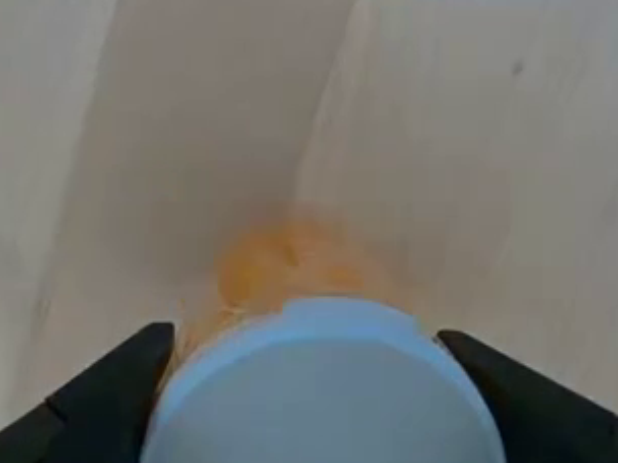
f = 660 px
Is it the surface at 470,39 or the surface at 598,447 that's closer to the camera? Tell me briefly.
The surface at 598,447 is nearer the lens.
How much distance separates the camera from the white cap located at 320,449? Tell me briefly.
Its depth is about 3.0 inches.
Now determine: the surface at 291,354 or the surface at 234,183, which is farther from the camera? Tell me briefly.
The surface at 234,183 is further away.
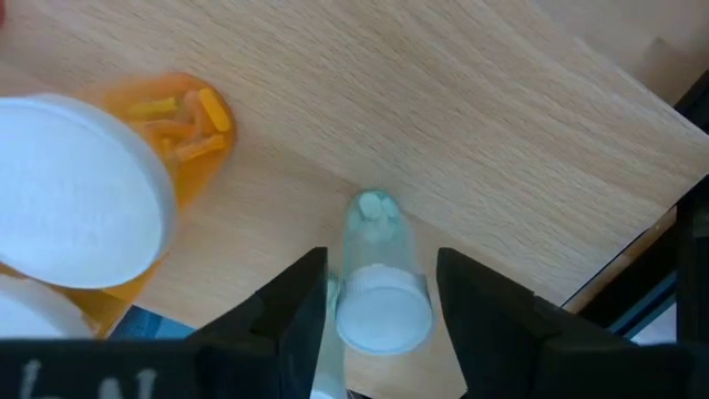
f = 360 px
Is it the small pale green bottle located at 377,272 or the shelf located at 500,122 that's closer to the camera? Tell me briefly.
The small pale green bottle is nearer the lens.
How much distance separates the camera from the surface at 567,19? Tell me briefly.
Its depth is about 6.4 inches.
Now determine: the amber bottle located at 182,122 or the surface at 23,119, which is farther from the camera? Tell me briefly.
The amber bottle located at 182,122 is further away.
